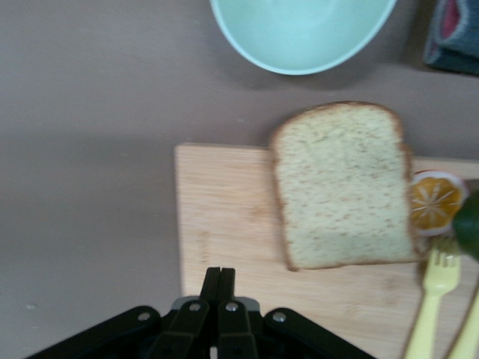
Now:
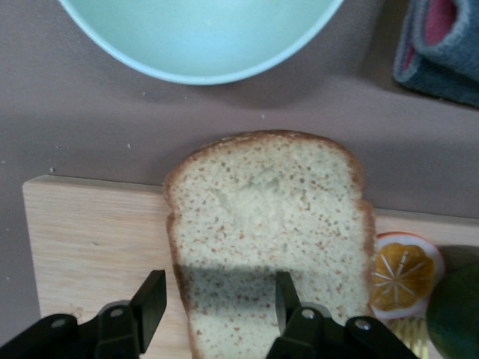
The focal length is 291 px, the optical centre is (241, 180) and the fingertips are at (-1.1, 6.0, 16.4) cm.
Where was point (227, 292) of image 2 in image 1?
[310, 211]
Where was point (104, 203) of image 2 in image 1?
[227, 157]
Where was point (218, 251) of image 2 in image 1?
[304, 182]
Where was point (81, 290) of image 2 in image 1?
[208, 218]
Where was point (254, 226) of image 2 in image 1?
[328, 165]
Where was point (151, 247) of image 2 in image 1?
[256, 187]
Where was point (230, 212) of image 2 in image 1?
[312, 156]
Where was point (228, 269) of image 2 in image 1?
[311, 195]
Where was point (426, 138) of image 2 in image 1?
[452, 102]
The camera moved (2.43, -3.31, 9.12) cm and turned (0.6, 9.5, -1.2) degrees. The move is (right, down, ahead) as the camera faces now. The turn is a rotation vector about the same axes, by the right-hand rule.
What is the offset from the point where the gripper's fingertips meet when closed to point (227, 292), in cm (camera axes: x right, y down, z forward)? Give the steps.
Match in image 1: (310, 211)
Lens distortion: small
Without the rotation = (310, 211) rotated by (-0.6, -9.5, 1.2) degrees = (260, 214)
Disparity in y = 214 - 292 = -78 px
Pixels from centre = 214 - 180 = 34 px
Depth = (focal length * move down - pixels from centre * move ahead) / disparity = (291 * (-3.31) - 34 * 9.12) / (-78) = (-963.21 - 310.08) / (-78) = -1273.29 / (-78) = 16.3 cm
Right of the camera = (x - centre x) * depth / focal length = (227 - 241) * 16.3 / 291 = -0.8 cm
Down from the camera = (y - centre y) * depth / focal length = (292 - 180) * 16.3 / 291 = 6.3 cm
Offset = (right, down, depth) - fingertips = (-0.8, 6.3, 16.3) - (-1.1, 6.0, 16.4) = (0.3, 0.3, -0.1) cm
Between the fingers? yes
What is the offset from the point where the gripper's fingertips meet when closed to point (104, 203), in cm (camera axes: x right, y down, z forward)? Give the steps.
Match in image 1: (227, 157)
Lens distortion: small
Without the rotation = (227, 157) rotated by (-0.6, -9.5, 1.2) degrees = (178, 159)
Disparity in x = 178 - 104 = 74 px
Pixels from centre = 178 - 241 = -63 px
Depth = (focal length * move right - pixels from centre * move ahead) / disparity = (291 * 2.43 - (-63) * 9.12) / 74 = (707.13 - (-574.56)) / 74 = 1281.69 / 74 = 17.3 cm
Right of the camera = (x - centre x) * depth / focal length = (104 - 241) * 17.3 / 291 = -8.1 cm
Down from the camera = (y - centre y) * depth / focal length = (203 - 180) * 17.3 / 291 = 1.4 cm
Offset = (right, down, depth) - fingertips = (-8.1, 1.4, 17.3) - (-1.1, 6.0, 16.4) = (-7.0, -4.6, 0.9) cm
Between the fingers? no
